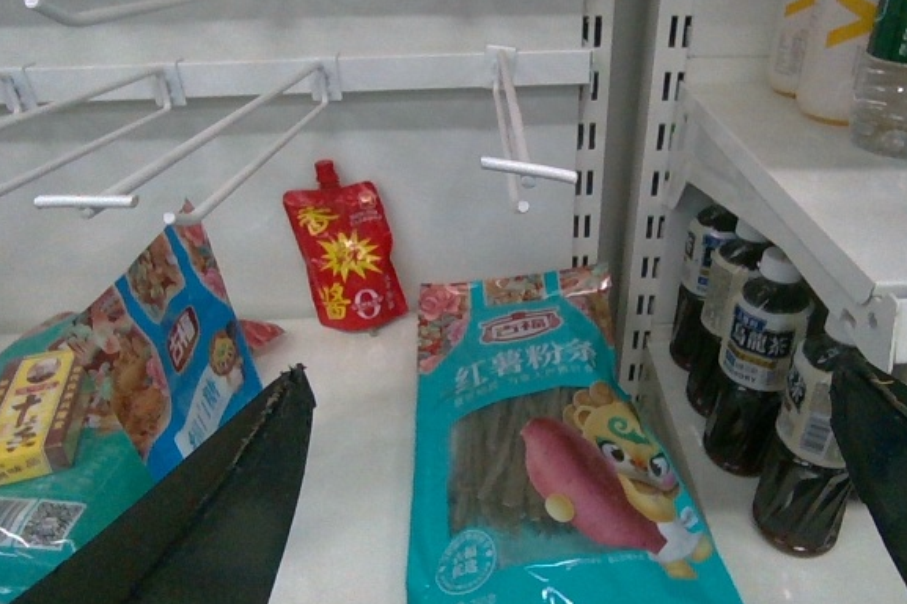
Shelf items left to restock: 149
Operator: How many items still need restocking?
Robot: There are 149 items left to restock.
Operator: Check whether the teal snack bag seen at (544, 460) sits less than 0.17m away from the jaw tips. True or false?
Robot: false
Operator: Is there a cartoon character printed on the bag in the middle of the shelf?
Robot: Yes, the bag has a cartoon character printed on it.
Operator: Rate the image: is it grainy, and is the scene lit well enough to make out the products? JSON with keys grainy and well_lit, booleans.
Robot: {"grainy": true, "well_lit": true}
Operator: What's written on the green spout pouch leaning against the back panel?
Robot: The pouch is red, not green; it has yellow Chinese characters.
